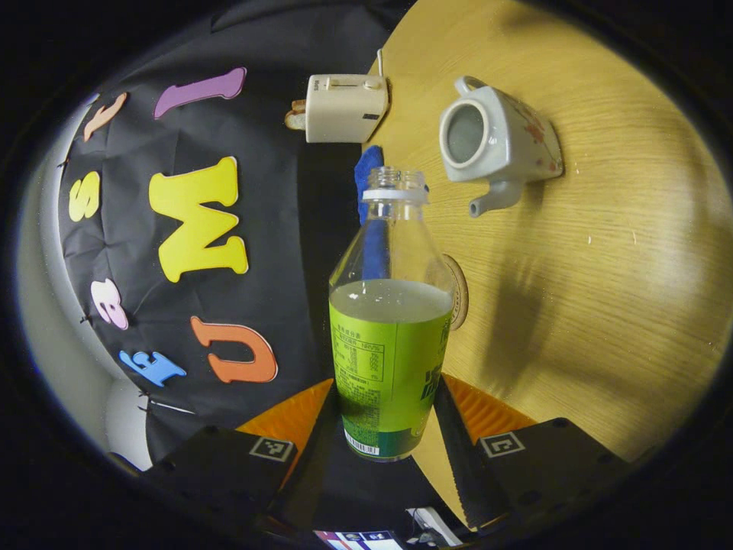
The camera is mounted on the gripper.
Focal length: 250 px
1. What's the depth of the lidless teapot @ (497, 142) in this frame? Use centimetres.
Approximately 8.5 cm.
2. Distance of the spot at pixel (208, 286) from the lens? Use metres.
That's 0.591 m.
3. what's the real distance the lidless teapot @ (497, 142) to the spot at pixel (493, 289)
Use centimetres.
About 14.0 cm.
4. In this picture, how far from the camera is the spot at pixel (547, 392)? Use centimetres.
Maybe 12.0 cm.
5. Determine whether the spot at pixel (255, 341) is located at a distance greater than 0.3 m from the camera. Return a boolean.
True
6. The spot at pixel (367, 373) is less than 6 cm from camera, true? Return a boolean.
False
